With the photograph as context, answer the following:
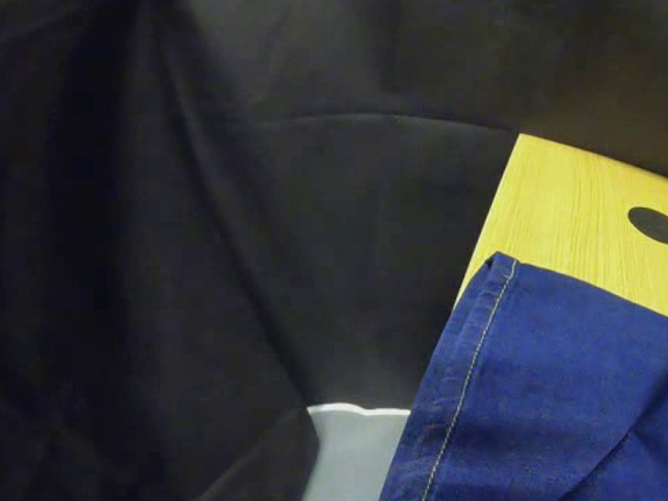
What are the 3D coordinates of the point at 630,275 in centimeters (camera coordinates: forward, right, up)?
(25.3, 20.2, -1.0)

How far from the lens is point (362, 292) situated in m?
0.621

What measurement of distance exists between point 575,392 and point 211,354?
18.11 inches

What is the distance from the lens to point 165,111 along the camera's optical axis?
443 millimetres

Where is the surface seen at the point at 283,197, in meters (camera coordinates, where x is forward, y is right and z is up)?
(0.543, -0.065, 0.076)

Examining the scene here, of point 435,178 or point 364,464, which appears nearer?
point 435,178

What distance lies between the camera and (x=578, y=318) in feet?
0.689

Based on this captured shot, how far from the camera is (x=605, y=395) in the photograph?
0.558 feet

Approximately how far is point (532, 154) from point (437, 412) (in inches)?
13.23

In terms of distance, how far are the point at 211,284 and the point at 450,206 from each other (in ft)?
1.013

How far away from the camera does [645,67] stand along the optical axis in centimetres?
31.7

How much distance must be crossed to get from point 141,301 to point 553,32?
1.683ft

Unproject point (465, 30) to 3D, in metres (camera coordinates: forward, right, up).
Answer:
(0.382, 0.106, 0.262)

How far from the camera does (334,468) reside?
70.2 cm

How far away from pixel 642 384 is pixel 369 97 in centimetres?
41.3

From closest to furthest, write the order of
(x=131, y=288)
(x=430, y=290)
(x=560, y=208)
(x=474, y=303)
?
(x=474, y=303), (x=560, y=208), (x=131, y=288), (x=430, y=290)

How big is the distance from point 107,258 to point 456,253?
0.418 meters

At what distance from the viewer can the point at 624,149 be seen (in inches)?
15.38

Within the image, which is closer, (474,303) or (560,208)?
(474,303)

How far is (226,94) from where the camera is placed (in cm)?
46.7

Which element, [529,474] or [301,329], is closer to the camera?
[529,474]

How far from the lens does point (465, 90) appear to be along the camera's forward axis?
0.427m

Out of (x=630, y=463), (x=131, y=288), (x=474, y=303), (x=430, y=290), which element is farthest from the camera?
(x=430, y=290)
